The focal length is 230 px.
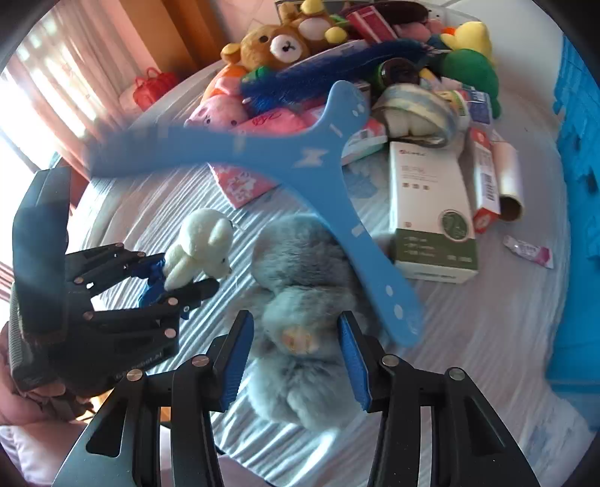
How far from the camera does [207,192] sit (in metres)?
0.265

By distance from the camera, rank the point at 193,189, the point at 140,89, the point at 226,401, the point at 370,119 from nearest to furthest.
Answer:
the point at 226,401, the point at 370,119, the point at 193,189, the point at 140,89

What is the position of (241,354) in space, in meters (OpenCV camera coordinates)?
(-0.024, 0.043, 0.093)

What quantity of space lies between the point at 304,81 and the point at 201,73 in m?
0.605

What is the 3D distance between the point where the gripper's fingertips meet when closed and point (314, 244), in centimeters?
4.7

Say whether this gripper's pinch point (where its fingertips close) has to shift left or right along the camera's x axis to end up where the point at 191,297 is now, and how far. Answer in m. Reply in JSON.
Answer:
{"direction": "left", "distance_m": 0.079}

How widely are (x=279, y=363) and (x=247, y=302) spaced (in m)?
0.046

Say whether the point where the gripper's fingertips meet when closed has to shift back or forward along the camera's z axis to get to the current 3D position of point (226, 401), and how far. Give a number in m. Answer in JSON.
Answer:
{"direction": "back", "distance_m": 0.063}

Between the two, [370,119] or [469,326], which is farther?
[370,119]

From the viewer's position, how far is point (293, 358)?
0.414 ft

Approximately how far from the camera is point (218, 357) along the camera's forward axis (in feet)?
0.265

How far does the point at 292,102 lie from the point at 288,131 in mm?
65

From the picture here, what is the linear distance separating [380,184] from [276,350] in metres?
0.185

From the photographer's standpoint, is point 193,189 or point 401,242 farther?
point 193,189

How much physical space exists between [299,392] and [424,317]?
0.372 ft

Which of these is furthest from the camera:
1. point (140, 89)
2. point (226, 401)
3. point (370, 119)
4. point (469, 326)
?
point (140, 89)

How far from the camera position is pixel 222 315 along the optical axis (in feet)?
0.647

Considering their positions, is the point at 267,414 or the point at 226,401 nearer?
the point at 226,401

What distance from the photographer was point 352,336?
95mm

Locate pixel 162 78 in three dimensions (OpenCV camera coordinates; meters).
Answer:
(-0.516, -0.689, 0.586)

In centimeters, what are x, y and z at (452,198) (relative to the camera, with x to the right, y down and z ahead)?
(13.5, -4.9, 16.2)

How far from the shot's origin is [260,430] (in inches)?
5.82

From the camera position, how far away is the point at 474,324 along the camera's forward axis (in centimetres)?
14.6

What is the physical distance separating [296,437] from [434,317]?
0.146 metres

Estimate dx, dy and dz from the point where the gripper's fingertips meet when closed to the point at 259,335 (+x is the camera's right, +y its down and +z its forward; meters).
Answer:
(-0.024, 0.013, 0.007)

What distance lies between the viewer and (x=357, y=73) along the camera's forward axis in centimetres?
21.4

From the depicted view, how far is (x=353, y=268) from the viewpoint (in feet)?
0.452
